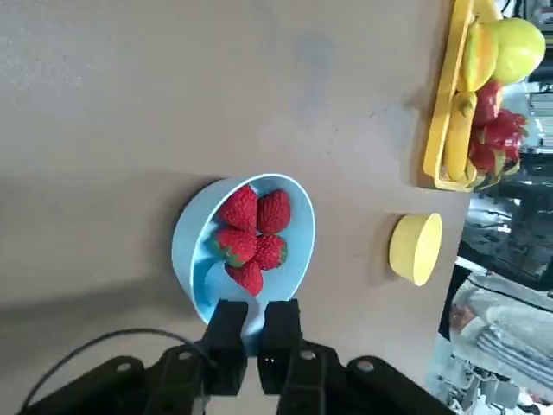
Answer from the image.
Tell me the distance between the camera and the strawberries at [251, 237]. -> 24.6 cm
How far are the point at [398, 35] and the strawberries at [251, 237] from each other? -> 34.4 cm
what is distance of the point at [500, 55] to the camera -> 54.4 cm
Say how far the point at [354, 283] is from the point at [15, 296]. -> 38.4 cm
